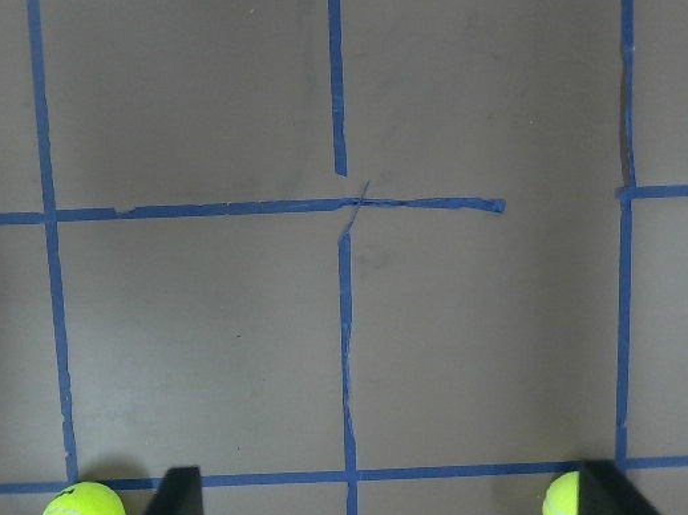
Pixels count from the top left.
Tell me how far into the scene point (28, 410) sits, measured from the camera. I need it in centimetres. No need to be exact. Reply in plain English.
In this image, the depth of point (28, 410) is roughly 54cm.

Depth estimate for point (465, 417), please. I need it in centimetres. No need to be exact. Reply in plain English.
Along the camera's viewing axis, point (465, 417) is 54cm out.

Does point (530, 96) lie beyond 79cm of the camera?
No

